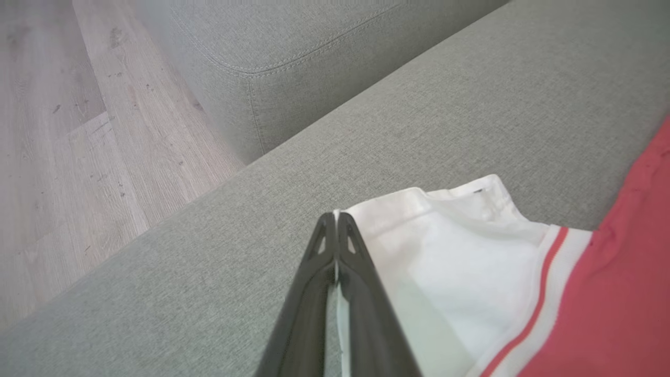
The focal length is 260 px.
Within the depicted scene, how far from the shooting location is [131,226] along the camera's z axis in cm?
58.3

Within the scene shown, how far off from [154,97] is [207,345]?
867 millimetres

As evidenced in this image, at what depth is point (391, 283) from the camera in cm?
13.3

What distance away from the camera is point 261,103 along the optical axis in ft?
1.005

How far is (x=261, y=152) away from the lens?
14.11 inches

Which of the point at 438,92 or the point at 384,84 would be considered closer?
the point at 438,92

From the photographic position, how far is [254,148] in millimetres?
356

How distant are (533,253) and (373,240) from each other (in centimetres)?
8.2

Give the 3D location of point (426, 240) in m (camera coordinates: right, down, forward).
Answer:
(0.050, 0.022, 0.140)

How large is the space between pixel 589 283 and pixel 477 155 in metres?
0.092

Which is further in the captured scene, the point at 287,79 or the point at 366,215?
the point at 287,79

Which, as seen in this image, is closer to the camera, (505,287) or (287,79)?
(505,287)

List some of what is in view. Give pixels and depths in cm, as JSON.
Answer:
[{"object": "pale wooden floor", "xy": [73, 147], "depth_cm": 69.3}]

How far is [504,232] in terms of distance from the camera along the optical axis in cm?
13.7

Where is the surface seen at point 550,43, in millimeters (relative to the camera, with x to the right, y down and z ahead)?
(192, -138, 217)

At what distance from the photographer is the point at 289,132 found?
13.27 inches

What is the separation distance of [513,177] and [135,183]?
30.51 inches

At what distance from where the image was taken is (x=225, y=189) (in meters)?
0.200
